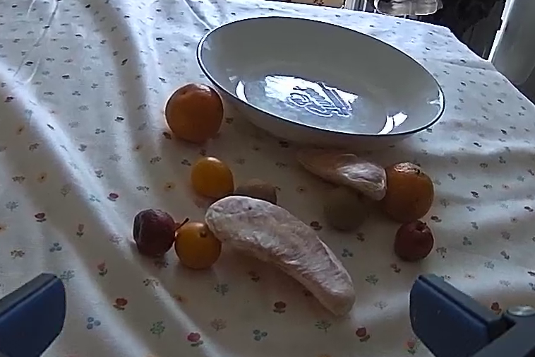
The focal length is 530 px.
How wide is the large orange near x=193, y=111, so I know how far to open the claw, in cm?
Best guess: 4.1cm.
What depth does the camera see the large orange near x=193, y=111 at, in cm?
About 36.0cm from the camera.
